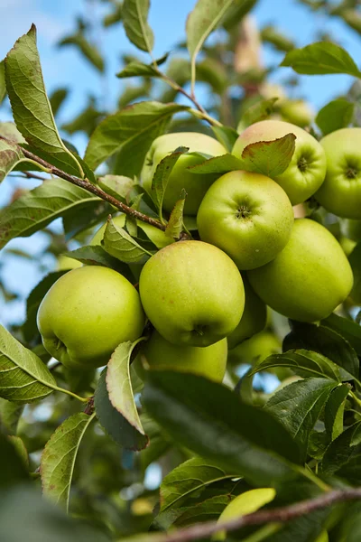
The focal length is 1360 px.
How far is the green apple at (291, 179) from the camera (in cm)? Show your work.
Opposite edges: (248, 126), (319, 188)
Actual size: about 6.7 cm
Size in the image = sqrt((319 - 248)^2 + (188 - 126)^2) = 94 px
Distance from the camera = focal length * actual size / size in the image = 1360 * 6.7 / 94 = 96.9 cm
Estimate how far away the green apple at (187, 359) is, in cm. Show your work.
Opposite edges: (138, 353), (227, 359)
Actual size: about 6.0 cm
Size in the image = sqrt((227 - 138)^2 + (359 - 353)^2) = 89 px
Distance from the camera = focal length * actual size / size in the image = 1360 * 6.0 / 89 = 91.7 cm
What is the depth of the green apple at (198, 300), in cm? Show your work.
Opposite edges: (139, 293), (245, 293)
Actual size: about 6.9 cm
Size in the image = 245 - 139 = 106 px
Distance from the camera = focal length * actual size / size in the image = 1360 * 6.9 / 106 = 88.5 cm
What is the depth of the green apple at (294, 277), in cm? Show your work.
Opposite edges: (335, 237), (270, 308)
Actual size: about 6.8 cm
Size in the image = sqrt((335 - 270)^2 + (308 - 237)^2) = 96 px
Distance from the camera = focal length * actual size / size in the image = 1360 * 6.8 / 96 = 96.3 cm
